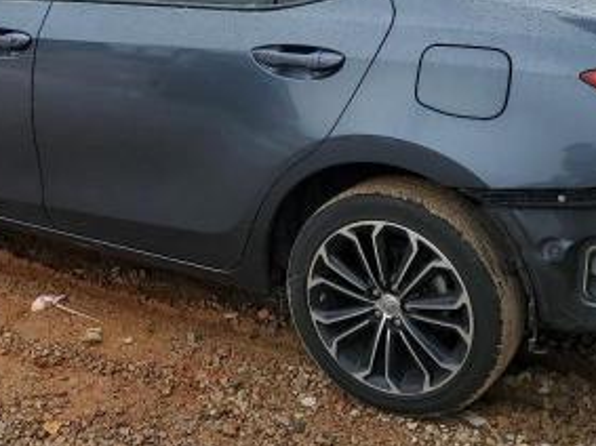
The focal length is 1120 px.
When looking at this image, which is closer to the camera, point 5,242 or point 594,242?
point 594,242

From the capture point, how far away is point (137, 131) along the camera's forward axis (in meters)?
3.43

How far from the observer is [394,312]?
3.22 metres

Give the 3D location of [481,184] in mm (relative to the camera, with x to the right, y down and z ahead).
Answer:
(476, -103, 2927)

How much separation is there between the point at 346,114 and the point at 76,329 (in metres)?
1.32

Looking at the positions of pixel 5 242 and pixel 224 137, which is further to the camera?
pixel 5 242

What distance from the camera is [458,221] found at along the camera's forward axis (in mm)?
3026

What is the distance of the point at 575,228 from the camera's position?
2.89 m

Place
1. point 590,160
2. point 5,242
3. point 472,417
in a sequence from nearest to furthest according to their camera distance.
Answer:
point 590,160
point 472,417
point 5,242

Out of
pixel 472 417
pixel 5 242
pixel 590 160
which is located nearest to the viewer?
pixel 590 160

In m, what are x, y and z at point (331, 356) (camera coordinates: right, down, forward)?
(0.10, 0.39, 3.38)

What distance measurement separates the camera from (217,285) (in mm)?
3852

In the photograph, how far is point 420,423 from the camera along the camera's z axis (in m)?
3.32

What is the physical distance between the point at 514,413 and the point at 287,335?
2.70ft

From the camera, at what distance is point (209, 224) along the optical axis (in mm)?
3430

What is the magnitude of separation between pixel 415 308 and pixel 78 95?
1.24 metres

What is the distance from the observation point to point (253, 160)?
3.25m

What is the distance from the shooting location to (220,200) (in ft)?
11.1

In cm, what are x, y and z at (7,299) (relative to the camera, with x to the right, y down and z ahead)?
(-103, 27, 399)

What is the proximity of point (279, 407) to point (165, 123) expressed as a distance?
0.92 meters

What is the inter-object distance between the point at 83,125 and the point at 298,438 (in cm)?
118

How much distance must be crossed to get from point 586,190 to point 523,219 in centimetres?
18

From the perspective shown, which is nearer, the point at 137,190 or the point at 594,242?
the point at 594,242
